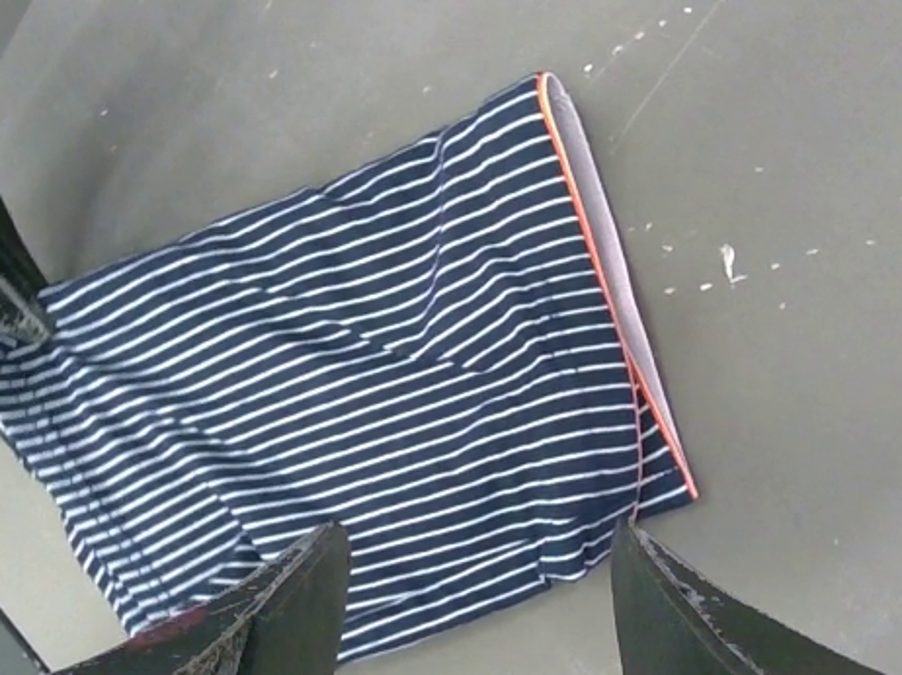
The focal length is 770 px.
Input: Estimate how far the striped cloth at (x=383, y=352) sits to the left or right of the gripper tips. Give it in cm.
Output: left 3.6 cm
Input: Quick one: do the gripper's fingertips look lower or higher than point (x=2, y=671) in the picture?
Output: higher
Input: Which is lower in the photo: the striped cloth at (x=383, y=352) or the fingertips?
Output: the fingertips
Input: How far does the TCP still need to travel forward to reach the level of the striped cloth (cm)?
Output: 11.9 cm
